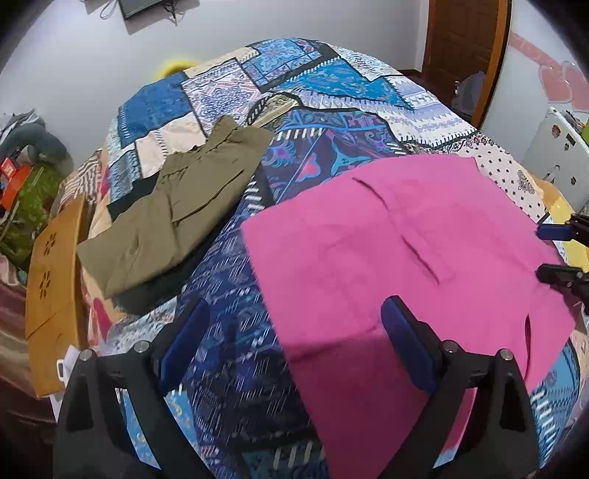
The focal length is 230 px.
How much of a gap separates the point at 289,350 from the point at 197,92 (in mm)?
613

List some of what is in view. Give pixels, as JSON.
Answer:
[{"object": "wooden lap table", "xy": [52, 273]}, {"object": "patchwork quilt", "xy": [331, 80]}]

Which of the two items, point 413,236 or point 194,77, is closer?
point 413,236

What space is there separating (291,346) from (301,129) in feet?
0.757

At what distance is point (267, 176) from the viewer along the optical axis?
220 mm

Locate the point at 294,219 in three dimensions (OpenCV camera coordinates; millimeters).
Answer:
(-1, -13, 162)

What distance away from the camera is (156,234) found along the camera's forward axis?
0.887ft

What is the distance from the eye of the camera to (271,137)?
0.272 m

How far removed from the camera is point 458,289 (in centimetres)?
10.4

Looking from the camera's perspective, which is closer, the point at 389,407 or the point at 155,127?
the point at 389,407

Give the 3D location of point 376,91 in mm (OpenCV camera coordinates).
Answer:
(161, -292, 365)

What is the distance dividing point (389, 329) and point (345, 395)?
0.039m

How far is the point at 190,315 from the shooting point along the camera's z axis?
0.086 metres

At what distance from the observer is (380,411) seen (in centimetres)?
8.0

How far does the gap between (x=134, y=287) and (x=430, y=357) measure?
309mm

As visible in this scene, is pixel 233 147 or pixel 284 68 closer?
pixel 233 147

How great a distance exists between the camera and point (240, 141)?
0.315 meters

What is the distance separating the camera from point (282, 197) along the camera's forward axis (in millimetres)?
217
